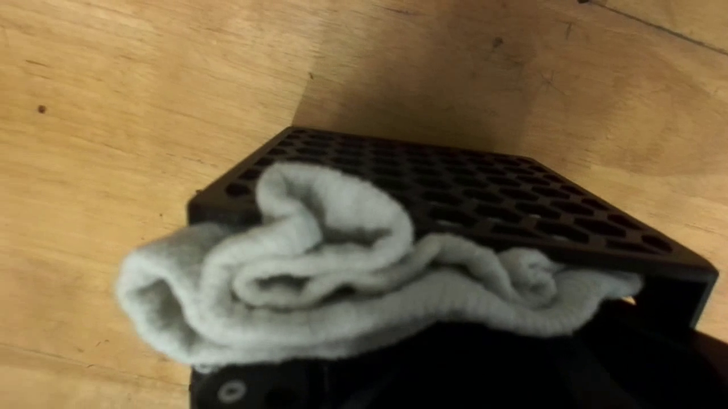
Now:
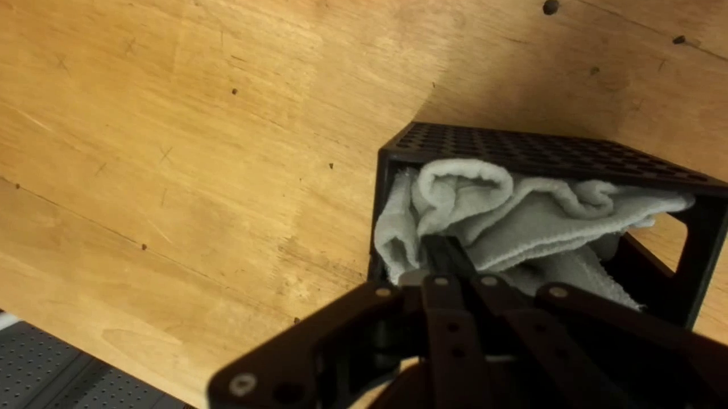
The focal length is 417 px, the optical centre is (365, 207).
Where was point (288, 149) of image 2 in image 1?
[136, 178]
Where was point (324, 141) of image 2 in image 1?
[182, 163]
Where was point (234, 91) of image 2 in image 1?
[41, 108]
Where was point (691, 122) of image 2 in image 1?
[606, 92]
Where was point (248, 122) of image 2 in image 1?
[72, 150]
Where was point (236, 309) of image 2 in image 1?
[108, 388]
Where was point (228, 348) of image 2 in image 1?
out of view
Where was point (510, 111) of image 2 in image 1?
[408, 99]
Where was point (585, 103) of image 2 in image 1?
[492, 82]
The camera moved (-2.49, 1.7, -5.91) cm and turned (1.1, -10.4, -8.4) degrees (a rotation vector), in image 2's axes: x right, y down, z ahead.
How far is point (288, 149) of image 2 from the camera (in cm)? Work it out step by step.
Same point in image 1: (136, 178)
Lens distortion: small
Without the rotation = (136, 178) rotated by (-1.1, 10.4, 8.4) degrees = (232, 163)
Disparity in x = 232 - 288 = -56 px
Pixels from centre = 232 - 365 = -133 px
Depth = (focal length * move right - pixels from centre * move ahead) / disparity = (417 * (-2.49) - (-133) * (-5.91)) / (-56) = (-1038.33 - 786.03) / (-56) = -1824.36 / (-56) = 32.6 cm
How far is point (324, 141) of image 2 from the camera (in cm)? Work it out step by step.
Same point in image 1: (182, 163)
Lens distortion: small
Without the rotation = (182, 163) rotated by (-1.1, 10.4, 8.4) degrees = (274, 154)
Disparity in x = 274 - 324 = -50 px
Pixels from centre = 274 - 365 = -91 px
Depth = (focal length * move right - pixels from centre * move ahead) / disparity = (417 * (-2.49) - (-91) * (-5.91)) / (-50) = (-1038.33 - 537.81) / (-50) = -1576.14 / (-50) = 31.5 cm
